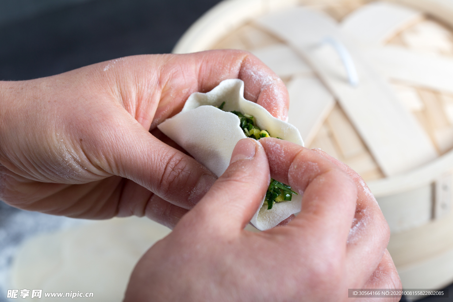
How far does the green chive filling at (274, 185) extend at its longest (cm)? 5.0
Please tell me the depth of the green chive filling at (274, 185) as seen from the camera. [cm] 21.7
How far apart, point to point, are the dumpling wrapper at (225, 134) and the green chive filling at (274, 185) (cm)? 3.1
